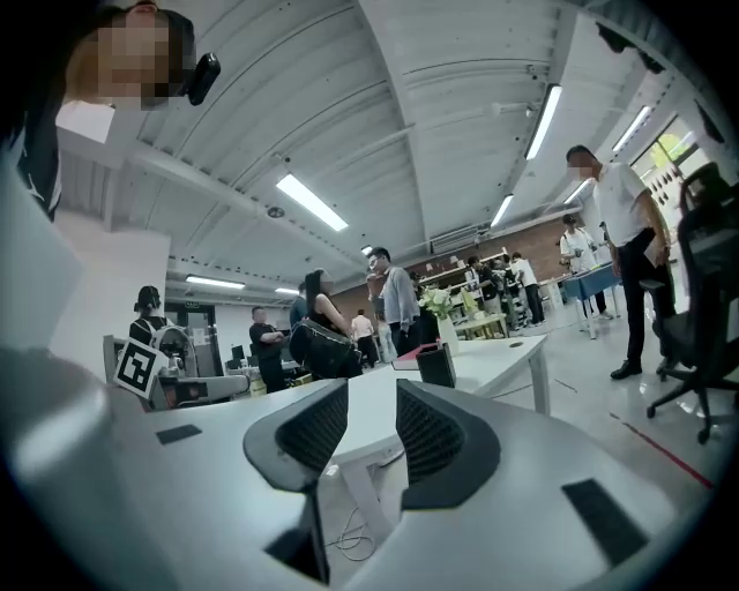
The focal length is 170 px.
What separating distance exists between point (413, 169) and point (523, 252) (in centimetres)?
386.3

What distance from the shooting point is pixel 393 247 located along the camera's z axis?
14.221 feet

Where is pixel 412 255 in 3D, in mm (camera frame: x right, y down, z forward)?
(1165, -1102, 4743)

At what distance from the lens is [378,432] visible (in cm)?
31.8

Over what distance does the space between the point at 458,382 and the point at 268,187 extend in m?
2.518

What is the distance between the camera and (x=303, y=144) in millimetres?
1384

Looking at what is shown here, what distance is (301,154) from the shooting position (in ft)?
4.870

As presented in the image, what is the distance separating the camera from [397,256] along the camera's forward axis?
4.731 meters

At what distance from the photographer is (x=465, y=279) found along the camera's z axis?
13.649 ft

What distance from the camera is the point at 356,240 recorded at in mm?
3580

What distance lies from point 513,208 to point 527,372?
16.015 ft

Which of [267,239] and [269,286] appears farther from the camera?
[269,286]

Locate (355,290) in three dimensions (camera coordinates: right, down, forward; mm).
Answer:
(-447, -128, 4795)

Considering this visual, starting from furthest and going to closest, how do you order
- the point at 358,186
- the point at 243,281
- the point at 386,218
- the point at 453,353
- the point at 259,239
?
the point at 243,281, the point at 386,218, the point at 259,239, the point at 358,186, the point at 453,353

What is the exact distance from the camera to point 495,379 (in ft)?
1.261

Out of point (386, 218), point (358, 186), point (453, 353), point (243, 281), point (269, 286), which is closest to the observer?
point (453, 353)

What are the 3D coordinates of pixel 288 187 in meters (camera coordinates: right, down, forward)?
(-0.801, -1.037, 1.432)

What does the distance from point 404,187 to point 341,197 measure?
97.9cm

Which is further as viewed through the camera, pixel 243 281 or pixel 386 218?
pixel 243 281

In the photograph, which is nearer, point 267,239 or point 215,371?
point 267,239

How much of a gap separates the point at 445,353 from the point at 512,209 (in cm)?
499.7

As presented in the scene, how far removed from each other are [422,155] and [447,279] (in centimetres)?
316.6

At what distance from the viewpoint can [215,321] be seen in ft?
12.664
